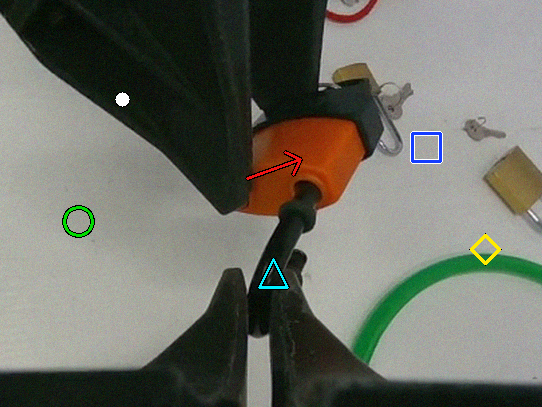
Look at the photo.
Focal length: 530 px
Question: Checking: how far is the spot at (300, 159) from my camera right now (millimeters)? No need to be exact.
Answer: 151

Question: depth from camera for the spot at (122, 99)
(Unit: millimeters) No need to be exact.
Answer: 147

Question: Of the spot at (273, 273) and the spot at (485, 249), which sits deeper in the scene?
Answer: spot at (485, 249)

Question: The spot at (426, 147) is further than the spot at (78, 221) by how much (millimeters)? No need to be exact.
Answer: 130

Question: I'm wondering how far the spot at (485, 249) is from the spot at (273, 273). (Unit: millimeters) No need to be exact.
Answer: 288

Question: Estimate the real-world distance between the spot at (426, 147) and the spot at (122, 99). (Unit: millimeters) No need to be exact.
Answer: 297

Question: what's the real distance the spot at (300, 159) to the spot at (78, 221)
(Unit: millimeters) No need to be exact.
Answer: 160

